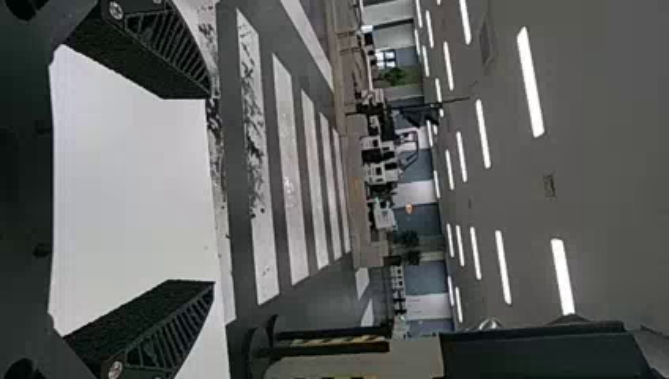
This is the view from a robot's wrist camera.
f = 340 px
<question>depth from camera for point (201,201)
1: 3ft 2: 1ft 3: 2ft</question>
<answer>3</answer>
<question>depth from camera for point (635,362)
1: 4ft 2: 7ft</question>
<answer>1</answer>
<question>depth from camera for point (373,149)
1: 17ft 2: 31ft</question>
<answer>2</answer>
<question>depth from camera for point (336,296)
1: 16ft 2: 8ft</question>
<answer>1</answer>
